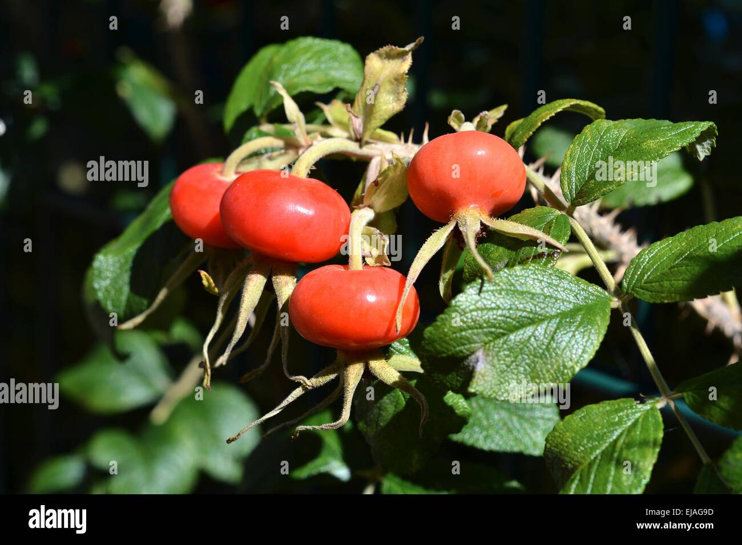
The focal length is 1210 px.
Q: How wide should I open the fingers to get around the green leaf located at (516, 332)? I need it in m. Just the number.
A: 0.022
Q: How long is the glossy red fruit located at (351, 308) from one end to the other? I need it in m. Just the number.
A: 0.025
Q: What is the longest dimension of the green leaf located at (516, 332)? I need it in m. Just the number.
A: 0.036
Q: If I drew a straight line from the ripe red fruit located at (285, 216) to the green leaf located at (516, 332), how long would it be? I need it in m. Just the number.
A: 0.051
